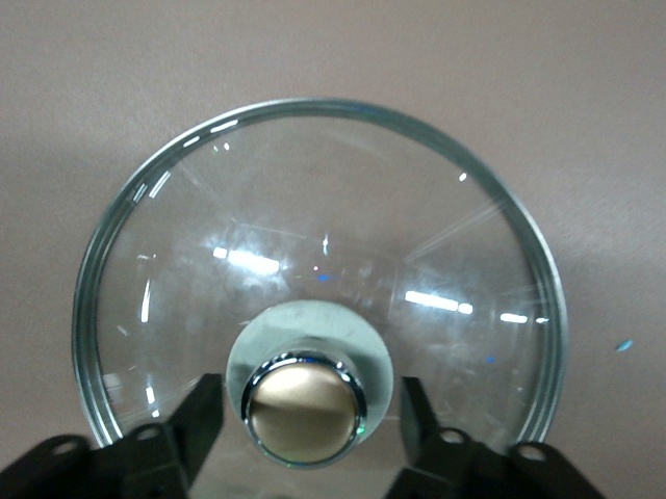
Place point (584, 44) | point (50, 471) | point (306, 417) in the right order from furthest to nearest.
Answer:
point (584, 44)
point (306, 417)
point (50, 471)

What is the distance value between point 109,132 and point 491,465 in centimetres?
21.0

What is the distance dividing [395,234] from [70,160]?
16.4 centimetres

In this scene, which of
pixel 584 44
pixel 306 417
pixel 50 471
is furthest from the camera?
pixel 584 44

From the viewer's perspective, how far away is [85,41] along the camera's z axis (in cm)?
19.1

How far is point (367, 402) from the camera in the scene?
157 millimetres

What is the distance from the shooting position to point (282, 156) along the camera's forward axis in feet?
0.638

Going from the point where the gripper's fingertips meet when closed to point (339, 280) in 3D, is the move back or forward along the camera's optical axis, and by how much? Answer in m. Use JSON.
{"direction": "forward", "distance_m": 0.036}

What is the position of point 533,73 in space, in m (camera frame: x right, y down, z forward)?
(0.093, -0.086, 0.189)

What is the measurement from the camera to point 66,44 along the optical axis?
0.191 metres

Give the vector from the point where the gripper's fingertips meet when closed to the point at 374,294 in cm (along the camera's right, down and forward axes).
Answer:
(2.9, -4.2, 3.7)

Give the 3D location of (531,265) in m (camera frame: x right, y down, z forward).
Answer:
(0.096, 0.006, 0.197)

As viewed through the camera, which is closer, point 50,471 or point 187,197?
point 50,471

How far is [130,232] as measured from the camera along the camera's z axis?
0.200m

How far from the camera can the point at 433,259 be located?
199 millimetres

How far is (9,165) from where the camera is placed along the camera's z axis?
0.198m

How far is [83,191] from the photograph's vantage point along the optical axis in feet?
0.651

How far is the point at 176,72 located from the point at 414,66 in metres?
0.114

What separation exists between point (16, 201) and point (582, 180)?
27.9cm

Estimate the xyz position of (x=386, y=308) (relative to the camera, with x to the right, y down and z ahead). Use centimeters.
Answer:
(2.5, 2.7, 20.2)

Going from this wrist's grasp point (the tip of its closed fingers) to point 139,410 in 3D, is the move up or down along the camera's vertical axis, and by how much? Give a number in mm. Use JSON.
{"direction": "down", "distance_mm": 20}

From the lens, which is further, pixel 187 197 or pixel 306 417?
pixel 187 197

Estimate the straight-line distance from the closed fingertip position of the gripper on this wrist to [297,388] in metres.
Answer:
0.032

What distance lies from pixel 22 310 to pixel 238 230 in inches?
4.77

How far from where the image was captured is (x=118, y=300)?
0.204 metres

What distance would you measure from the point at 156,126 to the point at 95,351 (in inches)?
4.66

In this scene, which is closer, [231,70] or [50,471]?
[50,471]
